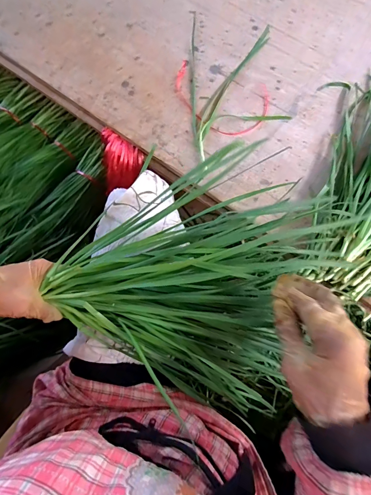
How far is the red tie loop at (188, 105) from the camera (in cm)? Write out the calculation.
Endpoints: (174, 84), (266, 115)
Physical span ≈ 16.8 cm
Span in pixels = √((266 − 174)² + (115 − 84)²) = 97 px
Focal length ≈ 290 px
Depth = focal length × physical span / span in pixels = 290 × 16.8 / 97 = 50.2 cm
